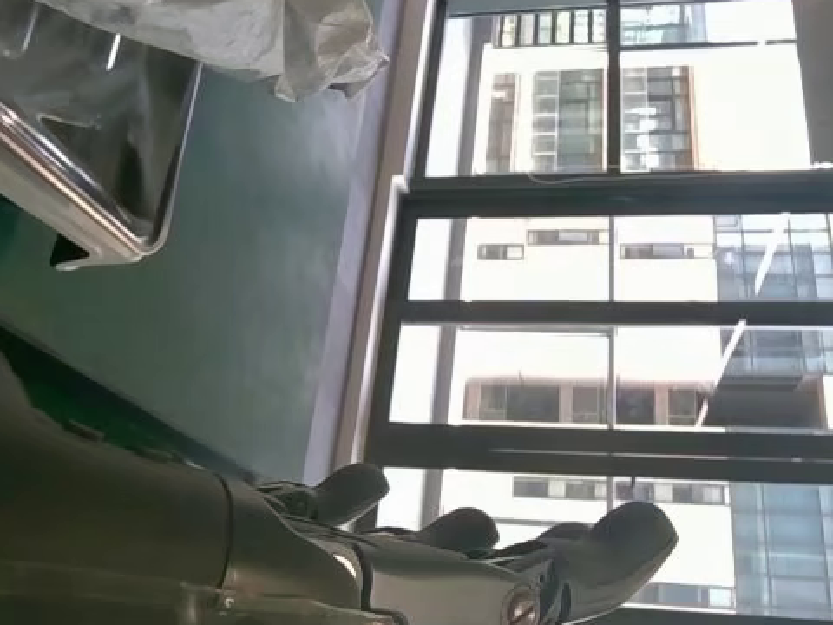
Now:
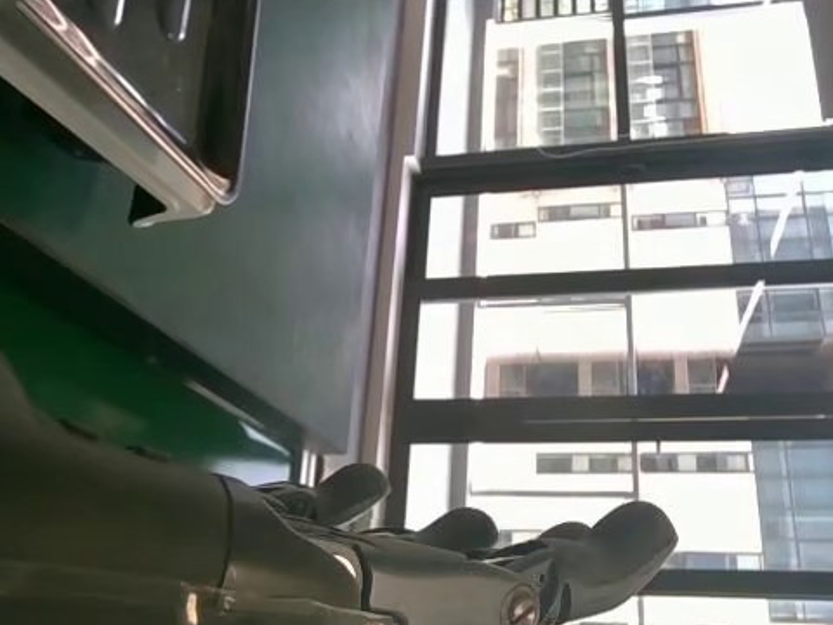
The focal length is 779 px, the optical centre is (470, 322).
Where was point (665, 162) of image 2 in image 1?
[652, 196]
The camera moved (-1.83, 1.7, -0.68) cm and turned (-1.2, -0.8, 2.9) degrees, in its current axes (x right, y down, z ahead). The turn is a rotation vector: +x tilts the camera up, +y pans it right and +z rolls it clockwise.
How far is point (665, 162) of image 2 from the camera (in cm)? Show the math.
Match in image 1: (652, 196)
Lens distortion: small
With the camera's turn undone = (652, 196) rotated by (1.2, 0.8, -2.9) degrees = (657, 169)
Parallax in x = 657 - 665 = -8 px, too small to triangulate
Estimated depth ≈ 202.6 cm
